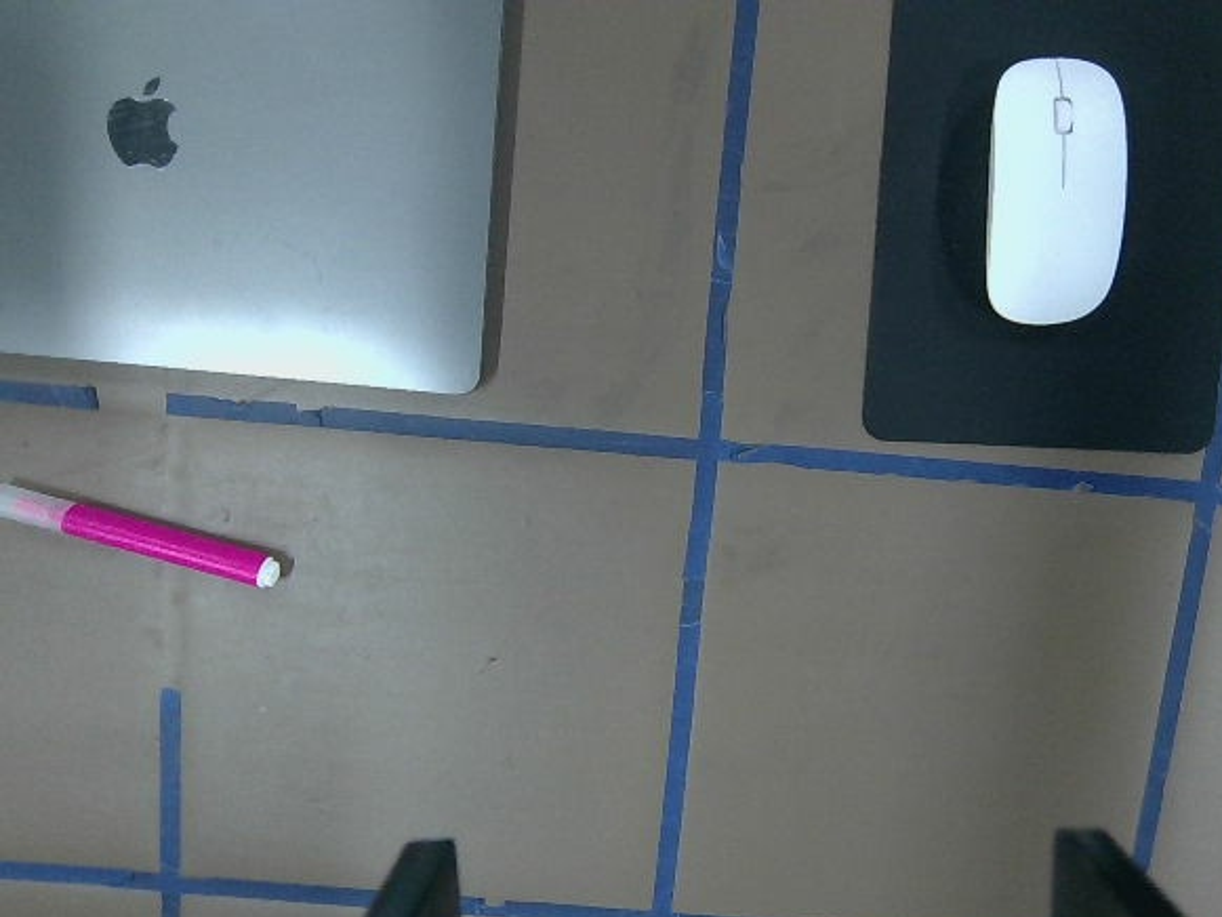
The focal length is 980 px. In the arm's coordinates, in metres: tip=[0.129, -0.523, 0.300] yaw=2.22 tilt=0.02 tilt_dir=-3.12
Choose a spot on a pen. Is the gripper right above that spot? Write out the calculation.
Pen: pixel (135, 533)
Where the gripper would land: (696, 565)
Error right in the image ≈ -0.258 m
Error up in the image ≈ 0.024 m
Image right, in the arm's axes = (cos(yaw), sin(yaw)) = (cos(2.22), sin(2.22)) = (-0.605, 0.797)
Image up, in the arm's axes = (-sin(yaw), cos(yaw)) = (-0.797, -0.605)
Move = error right · image right + error up · image up = -0.258 · (-0.605, 0.797) + 0.024 · (-0.797, -0.605) = (0.137, -0.220) m
Goal = tip + move = (0.129, -0.523) + (0.137, -0.220) = (0.266, -0.743) m
Length of the move = √(0.137² + (-0.220)²) = 0.259 m
Lined up (within 0.02 m)? 0.259 ≥ 0.02, so no
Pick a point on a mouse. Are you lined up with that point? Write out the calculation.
Mouse: pixel (1058, 190)
Where the gripper would land: (696, 565)
Error right in the image ≈ 0.157 m
Error up in the image ≈ 0.164 m
Image right, in the arm's axes = (cos(yaw), sin(yaw)) = (cos(2.22), sin(2.22)) = (-0.605, 0.797)
Image up, in the arm's axes = (-sin(yaw), cos(yaw)) = (-0.797, -0.605)
Move = error right · image right + error up · image up = 0.157 · (-0.605, 0.797) + 0.164 · (-0.797, -0.605) = (-0.226, 0.026) m
Goal = tip + move = (0.129, -0.523) + (-0.226, 0.026) = (-0.097, -0.497) m
Length of the move = √((-0.226)² + 0.026²) = 0.227 m
Lined up (within 0.02 m)? 0.227 ≥ 0.02, so no
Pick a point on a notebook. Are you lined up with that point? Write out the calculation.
Notebook: pixel (253, 190)
Where the gripper would land: (696, 565)
Error right in the image ≈ -0.193 m
Error up in the image ≈ 0.176 m
Image right, in the arm's axes = (cos(yaw), sin(yaw)) = (cos(2.22), sin(2.22)) = (-0.605, 0.797)
Image up, in the arm's axes = (-sin(yaw), cos(yaw)) = (-0.797, -0.605)
Move = error right · image right + error up · image up = -0.193 · (-0.605, 0.797) + 0.176 · (-0.797, -0.605) = (-0.024, -0.260) m
Goal = tip + move = (0.129, -0.523) + (-0.024, -0.260) = (0.105, -0.783) m
Length of the move = √((-0.024)² + (-0.260)²) = 0.261 m
Lined up (within 0.02 m)? 0.261 ≥ 0.02, so no
